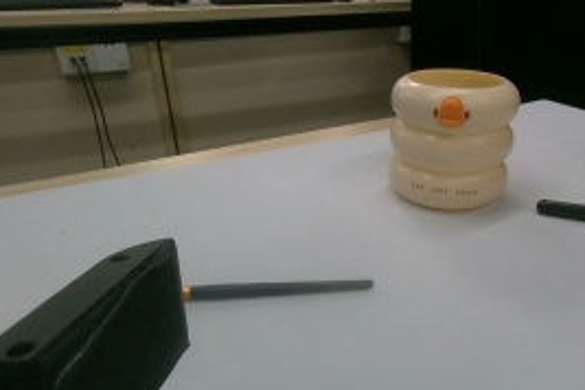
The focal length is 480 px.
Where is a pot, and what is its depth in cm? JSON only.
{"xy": [454, 139], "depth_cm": 36.3}
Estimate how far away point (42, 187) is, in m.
0.481
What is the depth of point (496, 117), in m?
0.357
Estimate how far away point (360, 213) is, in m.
0.389
